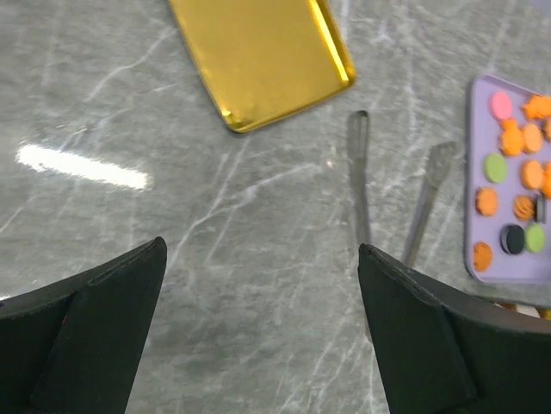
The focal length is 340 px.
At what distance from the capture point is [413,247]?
43.8 cm

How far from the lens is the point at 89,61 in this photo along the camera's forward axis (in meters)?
0.297

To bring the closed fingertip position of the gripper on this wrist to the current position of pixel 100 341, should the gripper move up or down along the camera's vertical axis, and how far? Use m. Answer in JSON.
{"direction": "down", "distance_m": 0.020}

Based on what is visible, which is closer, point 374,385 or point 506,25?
point 374,385

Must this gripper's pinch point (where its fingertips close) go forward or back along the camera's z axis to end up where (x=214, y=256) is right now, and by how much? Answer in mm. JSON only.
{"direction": "forward", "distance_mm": 185}

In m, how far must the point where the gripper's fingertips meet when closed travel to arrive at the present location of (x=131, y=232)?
0.199

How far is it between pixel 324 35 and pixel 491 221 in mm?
360

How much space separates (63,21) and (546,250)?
72.2cm

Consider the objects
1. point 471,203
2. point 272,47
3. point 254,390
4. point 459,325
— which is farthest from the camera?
point 471,203

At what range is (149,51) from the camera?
0.317 meters

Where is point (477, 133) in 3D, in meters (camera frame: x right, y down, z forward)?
(0.301, -0.112, 0.494)

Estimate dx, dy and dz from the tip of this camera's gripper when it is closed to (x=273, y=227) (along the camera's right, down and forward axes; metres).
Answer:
(0.005, 0.002, 0.211)

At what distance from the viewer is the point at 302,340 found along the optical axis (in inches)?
14.49

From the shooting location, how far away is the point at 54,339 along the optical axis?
0.246ft

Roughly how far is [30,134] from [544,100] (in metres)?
0.703

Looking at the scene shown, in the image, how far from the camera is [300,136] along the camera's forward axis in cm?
37.9

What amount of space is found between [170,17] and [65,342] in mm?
335

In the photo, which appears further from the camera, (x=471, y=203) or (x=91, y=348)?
(x=471, y=203)

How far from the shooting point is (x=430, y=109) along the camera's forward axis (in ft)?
1.520

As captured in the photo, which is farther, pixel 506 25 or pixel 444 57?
pixel 506 25

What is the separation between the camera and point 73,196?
287mm

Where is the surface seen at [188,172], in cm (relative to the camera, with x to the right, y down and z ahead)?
(-8.3, -3.5, 32.8)

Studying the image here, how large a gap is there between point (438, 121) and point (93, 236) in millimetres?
450

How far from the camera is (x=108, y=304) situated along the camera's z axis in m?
0.099

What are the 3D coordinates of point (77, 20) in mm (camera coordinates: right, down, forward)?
(-174, -167, 295)

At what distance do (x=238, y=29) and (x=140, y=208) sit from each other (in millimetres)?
211

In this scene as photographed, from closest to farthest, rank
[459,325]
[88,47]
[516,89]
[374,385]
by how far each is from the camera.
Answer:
[459,325] → [88,47] → [374,385] → [516,89]
